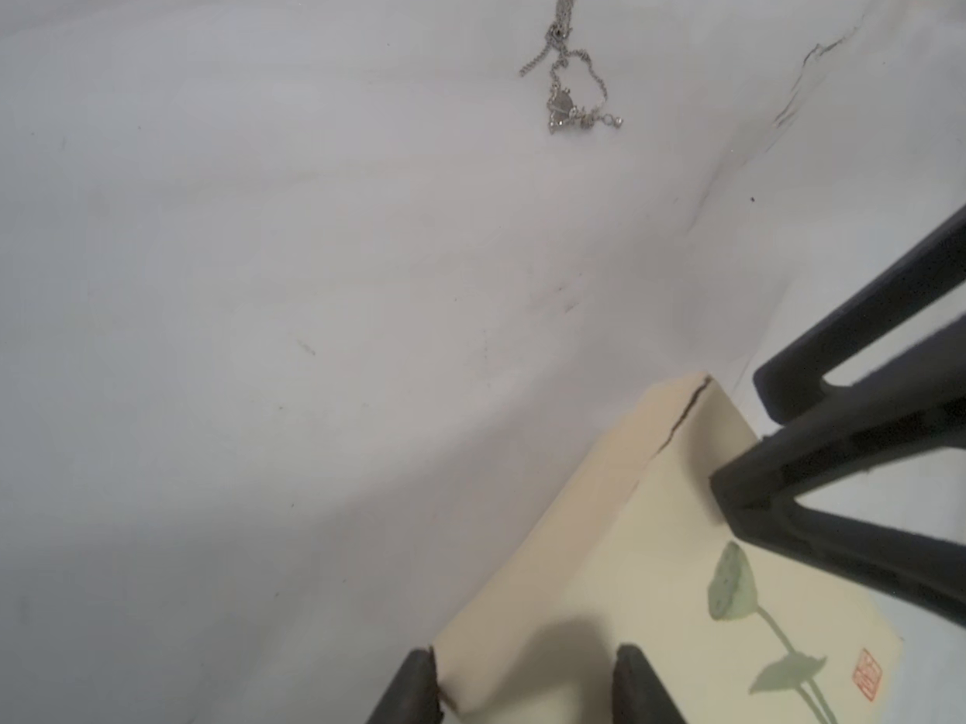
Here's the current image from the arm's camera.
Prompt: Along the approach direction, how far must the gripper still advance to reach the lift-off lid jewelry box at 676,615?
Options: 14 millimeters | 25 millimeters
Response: 14 millimeters

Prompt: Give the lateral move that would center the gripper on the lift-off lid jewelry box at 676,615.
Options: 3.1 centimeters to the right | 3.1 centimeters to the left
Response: 3.1 centimeters to the right

